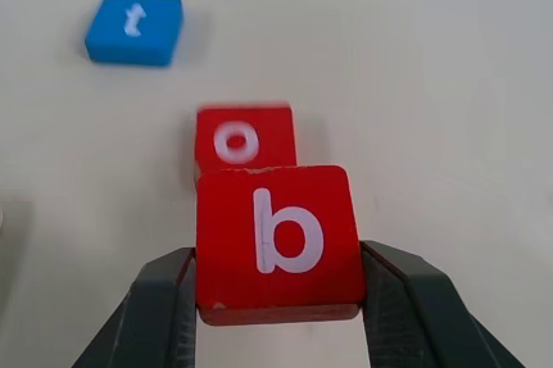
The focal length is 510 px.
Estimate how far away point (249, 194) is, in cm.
10.7
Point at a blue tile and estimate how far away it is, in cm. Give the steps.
Location: (135, 28)
Edges: (91, 26), (178, 32)
Size in pixels = sqrt((178 - 91)**2 + (32 - 26)**2) = 87 px
Real size ~ 3.3 cm
Distance from the camera = focal length * real size / size in pixels = 510 * 3.3 / 87 = 19.3 cm
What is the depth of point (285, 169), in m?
0.11
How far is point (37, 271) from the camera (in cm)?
14.6
